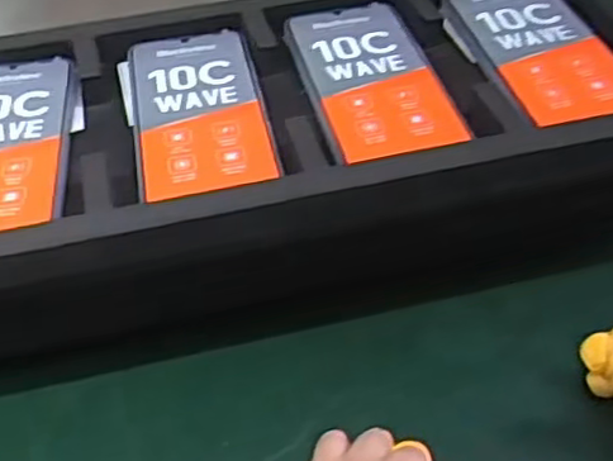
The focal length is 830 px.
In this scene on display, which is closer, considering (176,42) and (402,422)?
(402,422)

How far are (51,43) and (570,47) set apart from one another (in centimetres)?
34.1

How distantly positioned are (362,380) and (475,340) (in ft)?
0.232

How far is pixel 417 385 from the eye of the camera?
1.602 ft

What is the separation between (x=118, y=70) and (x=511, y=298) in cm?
29.4

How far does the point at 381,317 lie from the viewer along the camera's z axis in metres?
0.521

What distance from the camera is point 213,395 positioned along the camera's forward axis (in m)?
0.487

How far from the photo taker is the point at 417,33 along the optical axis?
1.820 feet

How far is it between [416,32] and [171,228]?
0.241m

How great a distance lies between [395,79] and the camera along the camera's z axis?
0.515m

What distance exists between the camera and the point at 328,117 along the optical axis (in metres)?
0.491

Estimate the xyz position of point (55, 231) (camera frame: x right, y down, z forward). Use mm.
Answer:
(-124, 0, 407)

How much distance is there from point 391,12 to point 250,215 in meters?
0.224

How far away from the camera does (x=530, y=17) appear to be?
0.557 m

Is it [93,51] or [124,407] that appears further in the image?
[93,51]

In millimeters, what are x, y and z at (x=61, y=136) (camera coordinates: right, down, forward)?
(-145, -56, 486)

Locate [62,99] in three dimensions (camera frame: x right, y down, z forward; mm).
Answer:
(-152, -82, 511)

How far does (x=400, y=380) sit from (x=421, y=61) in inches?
7.84

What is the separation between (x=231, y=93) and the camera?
51.2 cm

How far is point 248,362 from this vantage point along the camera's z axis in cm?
49.8

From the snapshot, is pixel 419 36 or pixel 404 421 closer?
pixel 404 421
